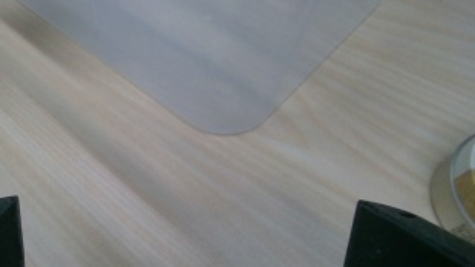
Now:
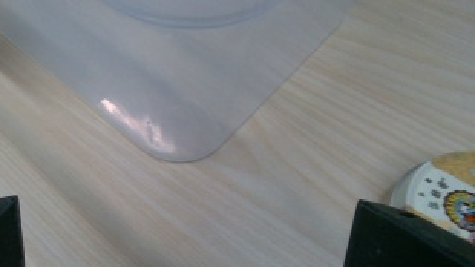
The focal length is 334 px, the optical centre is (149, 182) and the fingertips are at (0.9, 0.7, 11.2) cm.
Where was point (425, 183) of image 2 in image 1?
out of view
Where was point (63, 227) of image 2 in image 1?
[109, 198]
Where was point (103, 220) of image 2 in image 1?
[150, 190]
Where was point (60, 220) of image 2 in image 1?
[106, 190]
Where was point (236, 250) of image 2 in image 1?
[287, 220]
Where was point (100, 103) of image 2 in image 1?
[141, 80]
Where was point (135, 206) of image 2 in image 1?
[182, 177]
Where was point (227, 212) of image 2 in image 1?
[276, 183]
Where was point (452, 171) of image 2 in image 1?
out of view
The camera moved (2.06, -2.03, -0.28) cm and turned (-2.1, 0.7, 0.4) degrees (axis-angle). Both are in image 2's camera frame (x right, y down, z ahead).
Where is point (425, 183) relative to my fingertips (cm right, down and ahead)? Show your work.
Same point in image 1: out of view, so can't triangulate
Depth by eye ≈ 14.1 cm
Right of the camera ≈ 11.8 cm
Down from the camera ≈ 0.0 cm
Offset = (right, down, depth) - fingertips = (11.8, 0.0, 14.1) - (0.9, 0.7, 11.2) = (10.9, -0.7, 2.9) cm
Between the fingers? no
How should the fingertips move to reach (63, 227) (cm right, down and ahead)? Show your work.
Same point in image 1: (109, 198)
Lens distortion: small
Without the rotation = (109, 198) rotated by (2.1, -0.7, -0.4) degrees = (105, 186)
Shift in x = 105 - 63 = 42 px
Pixels from centre = 105 - 149 = -44 px
Depth = (focal length × move right - pixels from centre × move ahead) / shift = (334 × 2.06 - (-44) × (-0.28)) / 42 = (688.04 - 12.32) / 42 = 675.72 / 42 = 16.1 cm
Right of the camera = (x - centre x) × depth / focal length = (63 - 149) × 16.1 / 334 = -4.1 cm
Down from the camera = (y - centre y) × depth / focal length = (227 - 182) × 16.1 / 334 = 2.2 cm
Offset = (right, down, depth) - fingertips = (-4.1, 2.2, 16.1) - (0.9, 0.7, 11.2) = (-5.0, 1.5, 4.9) cm
Between the fingers? no
